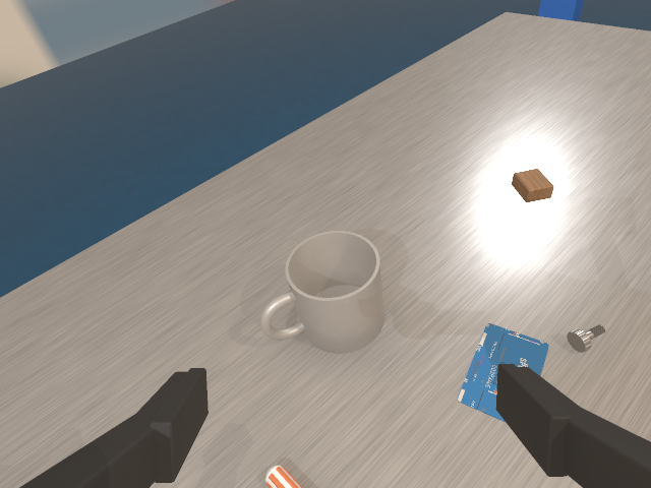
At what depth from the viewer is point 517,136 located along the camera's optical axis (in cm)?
61.5

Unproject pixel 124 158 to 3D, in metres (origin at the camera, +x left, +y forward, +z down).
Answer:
(1.131, 2.414, -0.484)

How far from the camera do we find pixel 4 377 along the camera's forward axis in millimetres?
439

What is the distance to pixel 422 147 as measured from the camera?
2.066 feet

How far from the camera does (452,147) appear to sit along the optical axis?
0.619m

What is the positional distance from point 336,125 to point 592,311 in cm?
47.0

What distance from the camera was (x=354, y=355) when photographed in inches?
15.72

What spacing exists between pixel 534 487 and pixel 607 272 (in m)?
0.230

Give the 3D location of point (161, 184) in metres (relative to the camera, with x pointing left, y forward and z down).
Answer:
(0.828, 2.160, -0.300)

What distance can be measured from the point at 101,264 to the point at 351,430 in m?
0.384

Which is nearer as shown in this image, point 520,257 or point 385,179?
point 520,257

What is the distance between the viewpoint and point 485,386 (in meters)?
0.359

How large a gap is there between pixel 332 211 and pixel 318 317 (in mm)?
214

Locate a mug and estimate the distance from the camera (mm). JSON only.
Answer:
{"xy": [332, 277], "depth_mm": 448}

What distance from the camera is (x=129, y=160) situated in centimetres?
238.9

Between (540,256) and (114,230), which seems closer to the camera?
(540,256)

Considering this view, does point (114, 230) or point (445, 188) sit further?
point (114, 230)

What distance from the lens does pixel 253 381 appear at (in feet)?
1.295

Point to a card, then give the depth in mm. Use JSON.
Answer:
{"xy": [487, 360], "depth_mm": 376}

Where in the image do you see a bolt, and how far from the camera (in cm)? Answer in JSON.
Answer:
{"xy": [584, 339], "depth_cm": 35.8}

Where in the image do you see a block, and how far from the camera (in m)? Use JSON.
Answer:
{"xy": [532, 185], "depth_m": 0.505}
